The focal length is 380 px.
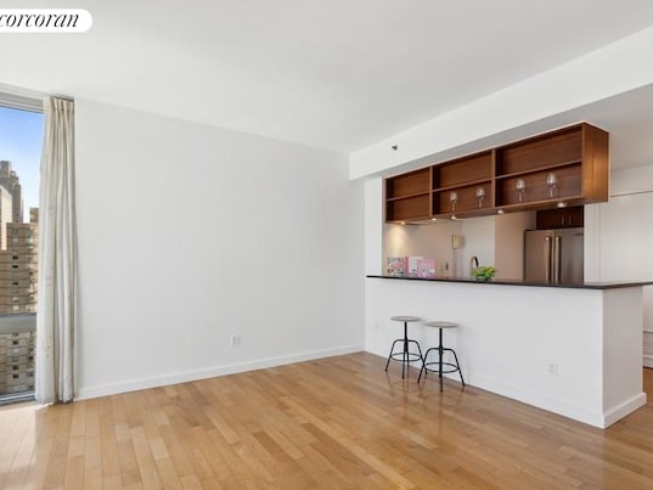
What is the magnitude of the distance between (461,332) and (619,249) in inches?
99.8

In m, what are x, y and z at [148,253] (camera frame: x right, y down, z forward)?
(-1.83, 0.09, 4.09)

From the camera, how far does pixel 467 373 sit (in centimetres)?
396

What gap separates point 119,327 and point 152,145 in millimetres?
1895

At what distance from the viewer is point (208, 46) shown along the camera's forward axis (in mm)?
2798

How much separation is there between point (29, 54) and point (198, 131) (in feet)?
5.24

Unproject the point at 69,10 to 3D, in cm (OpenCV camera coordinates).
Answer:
(-159, -146, 247)

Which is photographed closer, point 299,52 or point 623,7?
point 623,7

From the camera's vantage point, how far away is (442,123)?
13.1ft

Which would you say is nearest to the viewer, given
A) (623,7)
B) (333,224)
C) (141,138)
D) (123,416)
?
(623,7)

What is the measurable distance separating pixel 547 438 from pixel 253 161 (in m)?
4.03

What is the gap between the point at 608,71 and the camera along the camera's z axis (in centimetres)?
259

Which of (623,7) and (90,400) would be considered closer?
(623,7)

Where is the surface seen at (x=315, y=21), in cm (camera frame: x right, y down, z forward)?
(-7, -143, 245)

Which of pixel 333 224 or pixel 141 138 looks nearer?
pixel 141 138

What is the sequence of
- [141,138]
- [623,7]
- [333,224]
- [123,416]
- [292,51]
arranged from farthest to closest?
1. [333,224]
2. [141,138]
3. [123,416]
4. [292,51]
5. [623,7]

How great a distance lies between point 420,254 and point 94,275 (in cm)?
404

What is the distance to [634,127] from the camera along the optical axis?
3.17 meters

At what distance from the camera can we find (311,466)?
2.46m

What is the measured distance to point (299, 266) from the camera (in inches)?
198

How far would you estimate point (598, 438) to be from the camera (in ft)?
8.83

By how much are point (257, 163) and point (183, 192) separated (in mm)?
954

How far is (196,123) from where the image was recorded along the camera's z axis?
436cm
